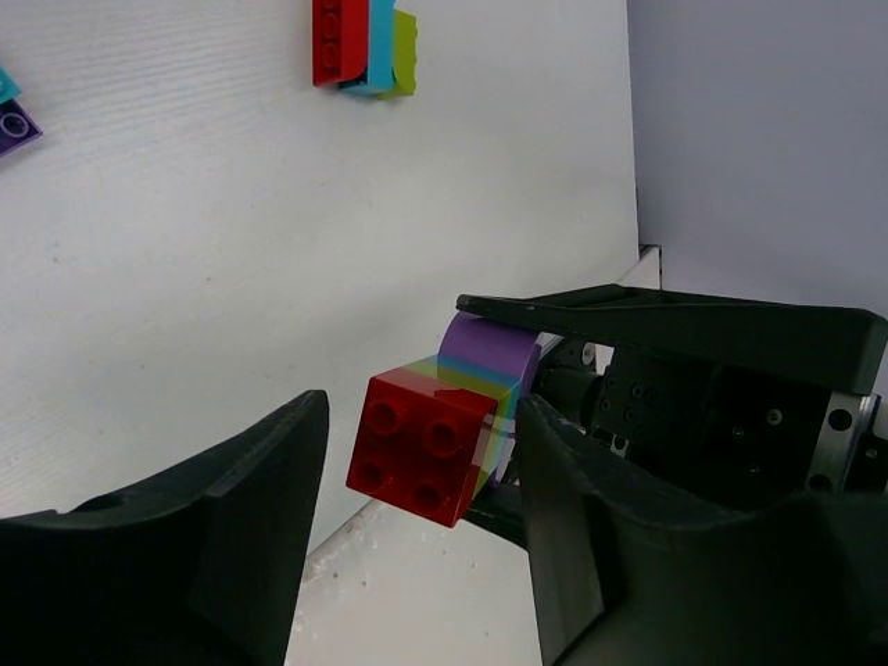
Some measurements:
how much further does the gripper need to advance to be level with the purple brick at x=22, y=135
About 12.3 cm.
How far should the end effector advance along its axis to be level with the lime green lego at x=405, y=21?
28.5 cm ahead.
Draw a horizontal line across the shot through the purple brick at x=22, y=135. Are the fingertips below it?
Yes.
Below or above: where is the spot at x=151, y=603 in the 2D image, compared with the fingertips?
The spot at x=151, y=603 appears below the fingertips in the 2D image.
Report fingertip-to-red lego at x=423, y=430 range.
1.7 cm away.
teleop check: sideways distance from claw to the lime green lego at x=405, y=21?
For the lime green lego at x=405, y=21: 1.6 cm left.
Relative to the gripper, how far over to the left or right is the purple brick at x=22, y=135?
Best guess: 16.7 cm left.
